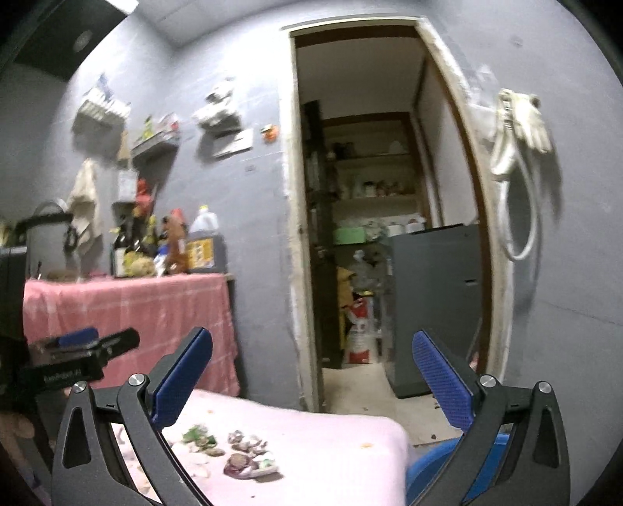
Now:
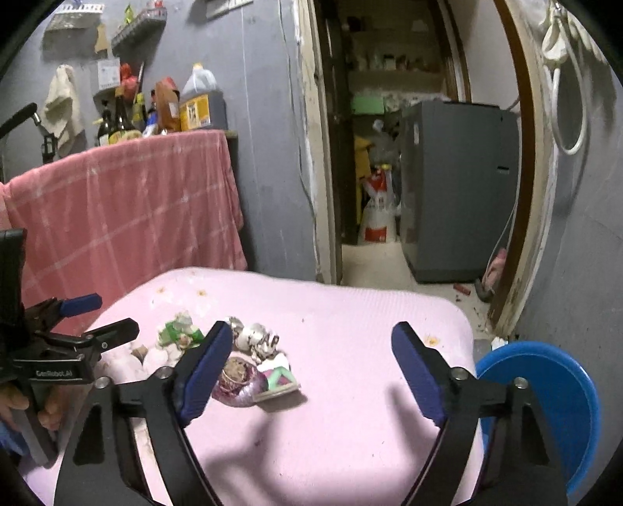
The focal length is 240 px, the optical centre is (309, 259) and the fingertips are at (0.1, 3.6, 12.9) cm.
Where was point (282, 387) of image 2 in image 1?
[268, 468]
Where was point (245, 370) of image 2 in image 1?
[246, 459]
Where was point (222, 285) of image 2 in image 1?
[225, 407]
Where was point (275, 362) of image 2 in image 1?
[264, 456]
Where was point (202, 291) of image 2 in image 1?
[211, 410]
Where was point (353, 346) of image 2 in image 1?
[315, 449]
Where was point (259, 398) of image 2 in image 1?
[253, 475]
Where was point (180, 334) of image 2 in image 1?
[200, 436]
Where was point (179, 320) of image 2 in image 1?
[199, 428]
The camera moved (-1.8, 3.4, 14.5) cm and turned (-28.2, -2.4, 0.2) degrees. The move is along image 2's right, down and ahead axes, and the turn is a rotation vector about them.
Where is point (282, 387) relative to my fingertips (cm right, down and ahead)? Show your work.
Match in image 1: (268, 468)
Lens distortion: too large to triangulate
Depth: about 15.5 cm
Right of the camera: about -1.9 cm
Down from the camera: about 9.2 cm
Offset = (right, down, depth) - fingertips = (-1.9, 9.2, 15.5) - (0.1, 3.6, 12.9) = (-2.0, 5.6, 2.6) cm
Between the fingers? no
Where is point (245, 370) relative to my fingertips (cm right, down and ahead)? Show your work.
Match in image 1: (246, 459)
Lens distortion: too large to triangulate
Depth: about 16.3 cm
Right of the camera: about -4.8 cm
Down from the camera: about 8.4 cm
Offset = (right, down, depth) - fingertips = (-4.8, 8.4, 16.3) - (0.1, 3.6, 12.9) = (-4.9, 4.8, 3.4) cm
Between the fingers? no
